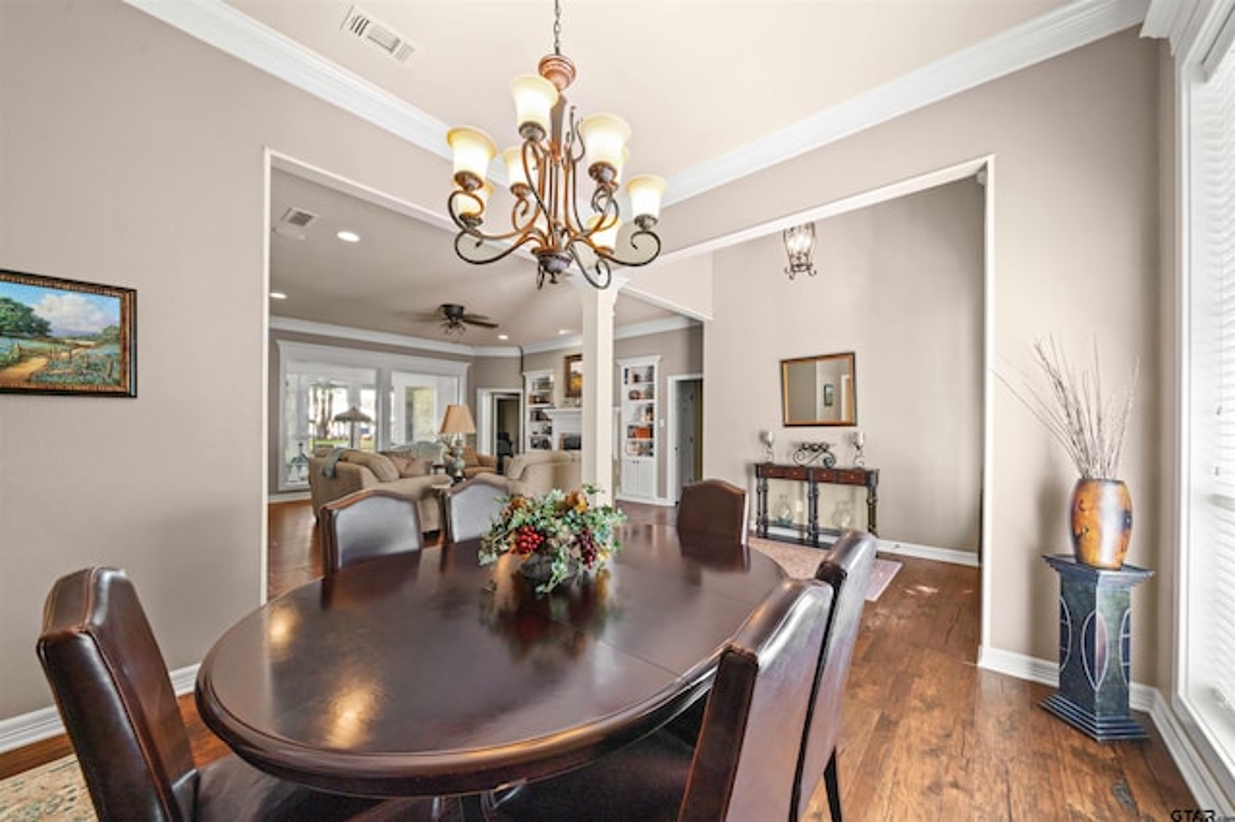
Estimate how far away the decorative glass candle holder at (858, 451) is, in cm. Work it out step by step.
Endpoints: (858, 430), (858, 467)
Actual span ≈ 36.6 cm
Apparent span = 467 - 430 = 37 px
Focal length ≈ 470 px
Distance from the camera = focal length * actual span / apparent span = 470 * 36.6 / 37 = 464.9 cm
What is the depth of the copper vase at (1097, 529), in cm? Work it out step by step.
Endpoints: (1101, 478), (1101, 569)
Actual span ≈ 35.9 cm
Apparent span = 569 - 478 = 91 px
Distance from the camera = focal length * actual span / apparent span = 470 * 35.9 / 91 = 185.4 cm
